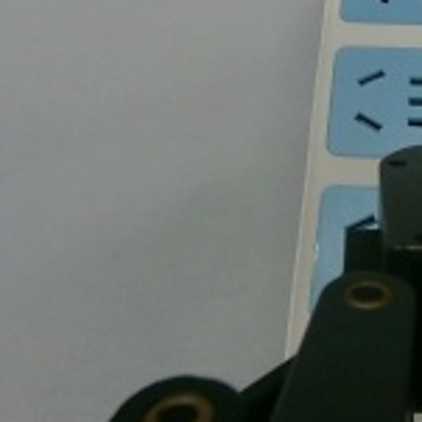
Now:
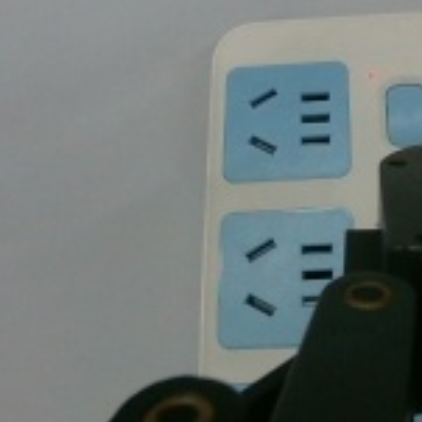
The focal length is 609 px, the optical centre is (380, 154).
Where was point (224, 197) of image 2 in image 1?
[340, 33]
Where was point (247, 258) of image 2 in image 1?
[358, 84]
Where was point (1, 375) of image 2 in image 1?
[100, 197]
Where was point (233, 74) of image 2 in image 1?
out of view
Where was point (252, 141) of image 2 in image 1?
out of view
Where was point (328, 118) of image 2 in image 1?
out of view
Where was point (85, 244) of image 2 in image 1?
[189, 94]
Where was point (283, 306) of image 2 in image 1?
[391, 123]
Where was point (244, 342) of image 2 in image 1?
[352, 152]
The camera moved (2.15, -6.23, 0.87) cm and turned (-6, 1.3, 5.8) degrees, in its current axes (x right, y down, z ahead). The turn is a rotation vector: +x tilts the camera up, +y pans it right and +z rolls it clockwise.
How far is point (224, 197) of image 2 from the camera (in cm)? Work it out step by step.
Same point in image 1: (340, 33)
Lens distortion: small
Corrected for the turn = (340, 33) rotated by (6, -1.3, -5.8) degrees = (309, -30)
Disparity in y = -30 - 197 = -227 px
Pixels from centre = -30 - 154 = -184 px
Depth = (focal length · move down - pixels from centre · move ahead) / disparity = (609 · (-6.23) - (-184) · 0.87) / (-227) = (-3794.07 - (-160.08)) / (-227) = -3633.99 / (-227) = 16.0 cm
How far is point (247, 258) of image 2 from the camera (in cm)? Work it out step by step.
Same point in image 1: (358, 84)
Lens distortion: small
Corrected for the turn = (358, 84) rotated by (6, -1.3, -5.8) degrees = (333, 22)
Disparity in y = 22 - 258 = -236 px
Pixels from centre = 22 - 154 = -132 px
Depth = (focal length · move down - pixels from centre · move ahead) / disparity = (609 · (-6.23) - (-132) · 0.87) / (-236) = (-3794.07 - (-114.84)) / (-236) = -3679.23 / (-236) = 15.6 cm
